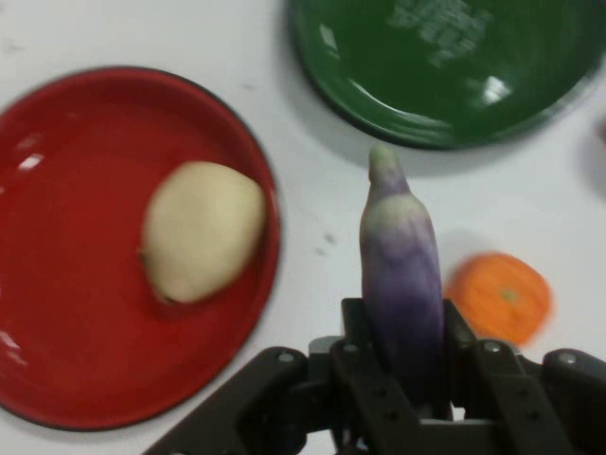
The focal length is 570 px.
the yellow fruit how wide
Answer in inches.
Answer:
3 in
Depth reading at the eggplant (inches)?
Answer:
6 in
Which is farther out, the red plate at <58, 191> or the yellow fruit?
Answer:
the red plate
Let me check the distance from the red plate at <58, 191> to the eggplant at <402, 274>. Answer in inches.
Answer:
14 in
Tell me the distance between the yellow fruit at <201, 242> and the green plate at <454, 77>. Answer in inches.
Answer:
8 in
